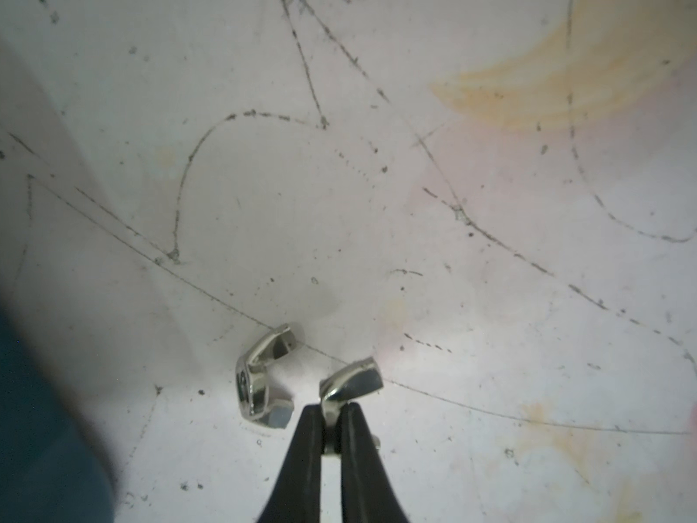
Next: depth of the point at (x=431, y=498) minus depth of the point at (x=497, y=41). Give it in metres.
0.03

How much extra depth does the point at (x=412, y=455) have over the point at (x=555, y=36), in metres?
0.02

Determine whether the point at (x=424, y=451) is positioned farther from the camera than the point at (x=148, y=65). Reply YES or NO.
YES

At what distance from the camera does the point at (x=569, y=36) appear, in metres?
0.11

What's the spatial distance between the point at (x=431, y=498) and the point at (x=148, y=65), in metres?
0.20

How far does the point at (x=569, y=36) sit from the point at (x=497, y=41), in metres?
0.03

